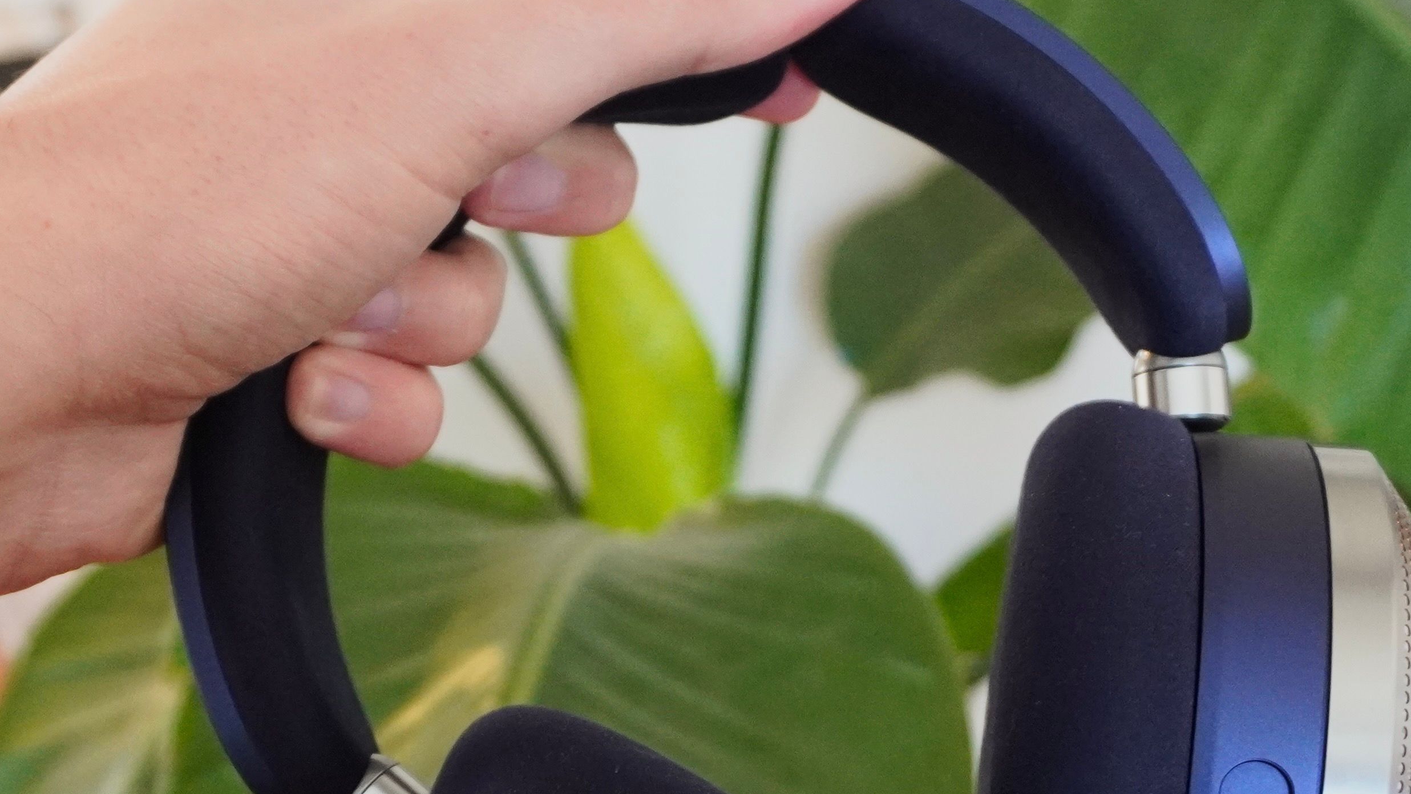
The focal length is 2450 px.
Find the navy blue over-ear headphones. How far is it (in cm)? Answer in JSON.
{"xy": [1114, 782], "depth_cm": 32.9}
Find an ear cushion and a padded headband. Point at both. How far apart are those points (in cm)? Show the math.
Ear cushion: pixel (1089, 732), depth ~ 33.2 cm
Padded headband: pixel (875, 70), depth ~ 38.0 cm
Gap in the image plane ~ 10.3 cm
Depth gap = 38.0 - 33.2 = 4.8 cm
Distance = sqrt(gap in the image plane**2 + depth gap**2) = sqrt(10.3**2 + 4.8**2) = 11.4 cm
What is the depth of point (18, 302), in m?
0.40
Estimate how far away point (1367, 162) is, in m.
0.56
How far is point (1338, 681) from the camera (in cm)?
32.8
